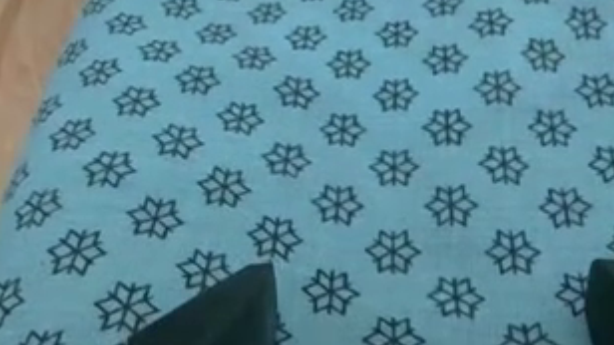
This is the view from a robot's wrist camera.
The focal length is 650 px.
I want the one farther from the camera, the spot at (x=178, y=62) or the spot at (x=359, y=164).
the spot at (x=178, y=62)
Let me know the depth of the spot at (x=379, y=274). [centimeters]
10.6 centimetres
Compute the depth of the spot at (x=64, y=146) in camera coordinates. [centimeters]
12.9 centimetres
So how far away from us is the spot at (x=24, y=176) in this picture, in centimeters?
12.5 centimetres
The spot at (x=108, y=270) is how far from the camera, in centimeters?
10.8 centimetres
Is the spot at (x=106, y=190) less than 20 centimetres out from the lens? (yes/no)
yes
